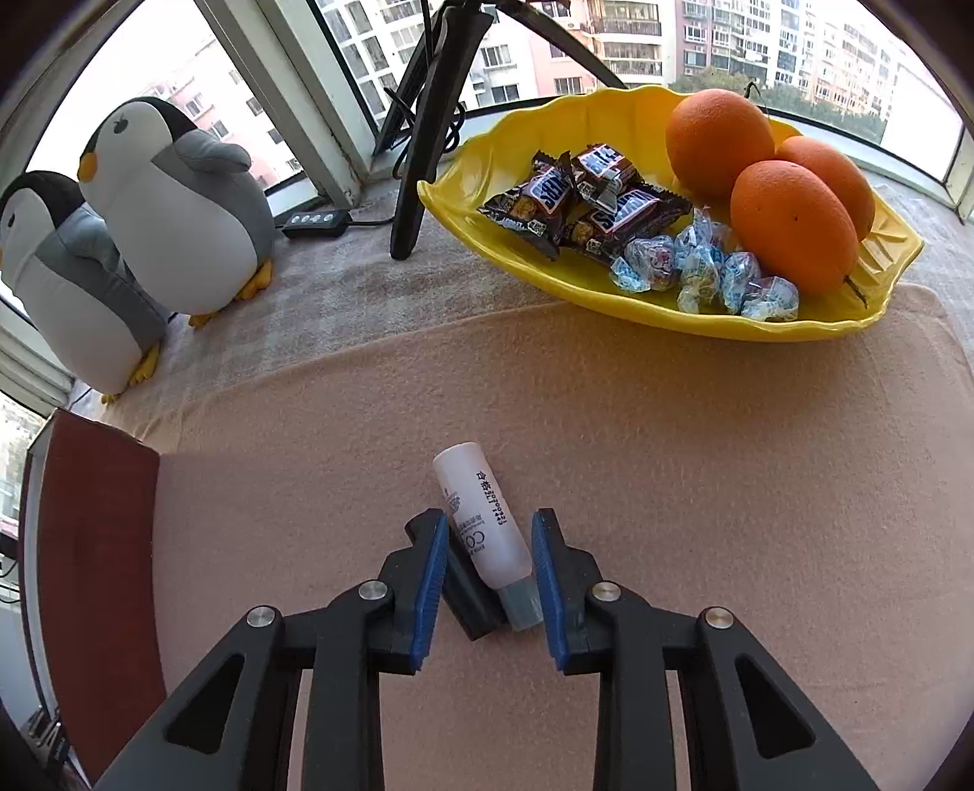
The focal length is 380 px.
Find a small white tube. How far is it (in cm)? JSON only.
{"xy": [485, 526], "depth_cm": 12.6}
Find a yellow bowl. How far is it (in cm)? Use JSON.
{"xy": [492, 163], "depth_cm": 17.0}
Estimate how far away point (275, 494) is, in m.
0.171
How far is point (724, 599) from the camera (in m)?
0.113
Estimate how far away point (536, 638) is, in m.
0.125
